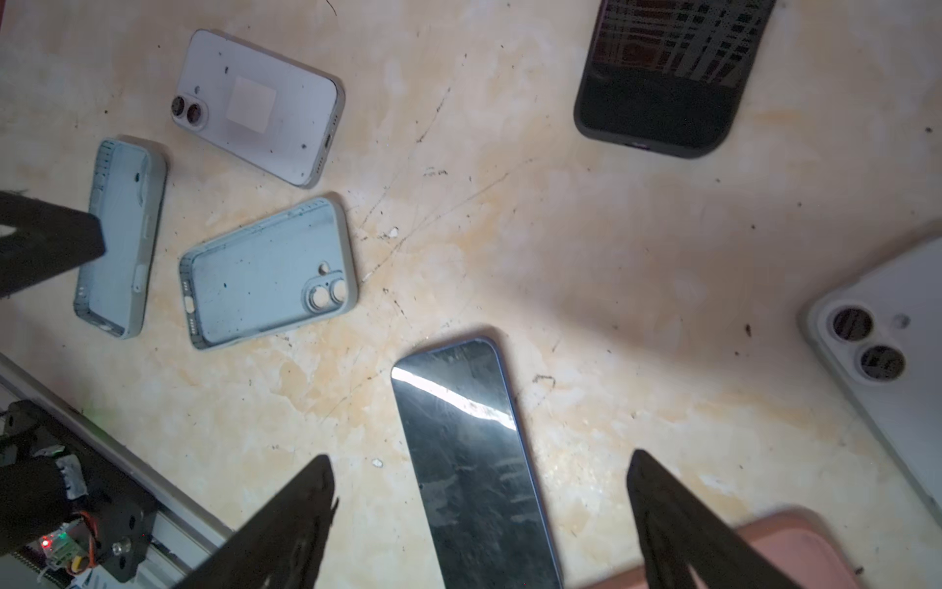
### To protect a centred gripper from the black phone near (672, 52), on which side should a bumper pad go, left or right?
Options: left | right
right

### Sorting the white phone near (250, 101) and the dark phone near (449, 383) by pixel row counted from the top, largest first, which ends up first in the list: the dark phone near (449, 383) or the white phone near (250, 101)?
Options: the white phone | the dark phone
the dark phone

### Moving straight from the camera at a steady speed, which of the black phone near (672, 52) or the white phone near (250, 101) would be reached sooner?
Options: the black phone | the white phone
the black phone

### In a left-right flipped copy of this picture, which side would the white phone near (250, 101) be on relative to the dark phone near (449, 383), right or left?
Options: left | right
right

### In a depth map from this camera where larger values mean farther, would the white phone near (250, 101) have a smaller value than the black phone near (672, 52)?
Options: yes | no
no

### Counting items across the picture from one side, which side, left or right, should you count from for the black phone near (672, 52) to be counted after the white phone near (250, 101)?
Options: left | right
left

